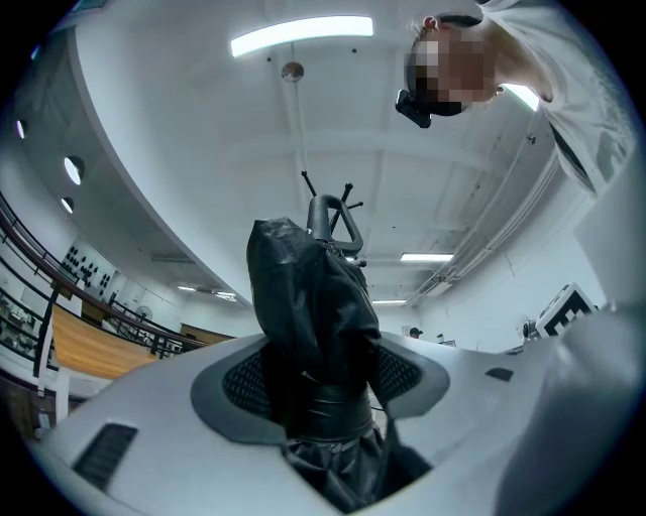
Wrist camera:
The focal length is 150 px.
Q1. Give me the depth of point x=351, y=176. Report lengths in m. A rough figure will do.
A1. 2.6 m

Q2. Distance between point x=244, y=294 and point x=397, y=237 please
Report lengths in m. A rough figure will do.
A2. 4.1 m

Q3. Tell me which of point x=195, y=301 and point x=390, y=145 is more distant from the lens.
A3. point x=195, y=301

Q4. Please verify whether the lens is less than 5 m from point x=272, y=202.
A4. yes

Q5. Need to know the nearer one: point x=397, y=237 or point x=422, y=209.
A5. point x=422, y=209

